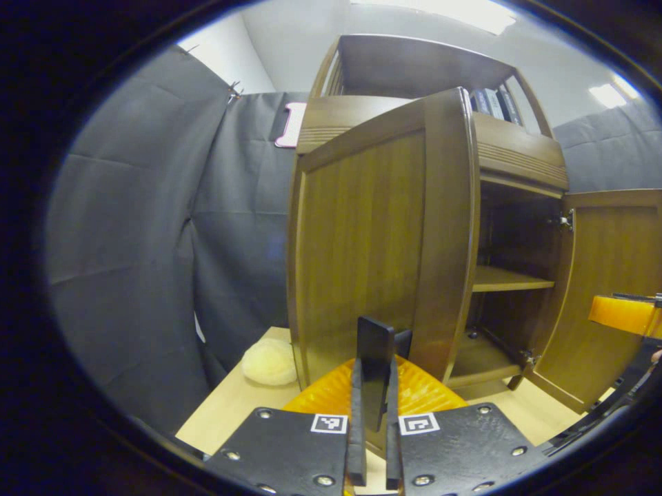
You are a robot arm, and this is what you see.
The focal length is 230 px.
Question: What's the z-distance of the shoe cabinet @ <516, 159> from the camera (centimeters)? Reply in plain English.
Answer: The estimated depth of the shoe cabinet @ <516, 159> from the camera is 28.4 cm.

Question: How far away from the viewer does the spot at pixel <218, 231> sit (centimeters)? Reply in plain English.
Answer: Along the camera's viewing axis, the spot at pixel <218, 231> is 90.1 cm out.

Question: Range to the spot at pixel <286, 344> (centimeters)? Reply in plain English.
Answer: The spot at pixel <286, 344> appears at a camera distance of 64.8 cm.

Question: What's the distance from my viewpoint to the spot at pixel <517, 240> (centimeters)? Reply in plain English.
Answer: From where the picture was taken, the spot at pixel <517, 240> is about 46.8 cm away.

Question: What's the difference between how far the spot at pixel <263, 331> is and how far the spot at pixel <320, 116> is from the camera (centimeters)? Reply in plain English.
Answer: In this image, the spot at pixel <263, 331> is behind the spot at pixel <320, 116> by roughly 60.7 cm.

